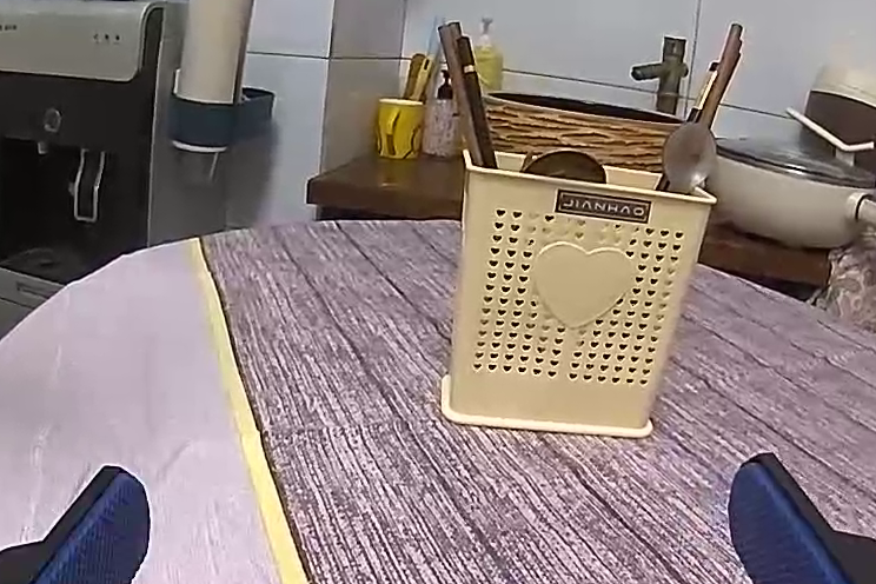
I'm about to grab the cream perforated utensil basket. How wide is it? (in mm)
130 mm
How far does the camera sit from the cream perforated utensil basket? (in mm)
397 mm
